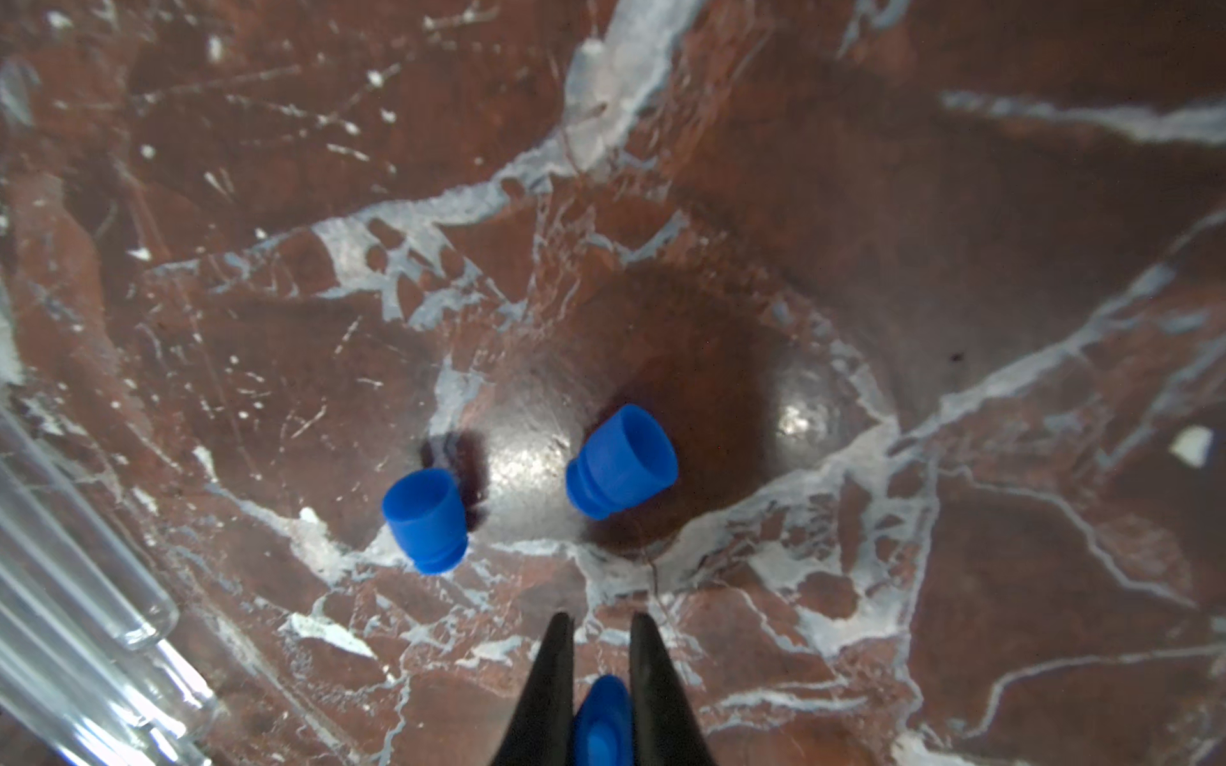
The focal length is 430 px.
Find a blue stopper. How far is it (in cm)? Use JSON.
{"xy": [423, 509], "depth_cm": 9.0}
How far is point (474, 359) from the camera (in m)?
0.090
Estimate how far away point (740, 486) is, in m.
0.091
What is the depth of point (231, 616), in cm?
13.5
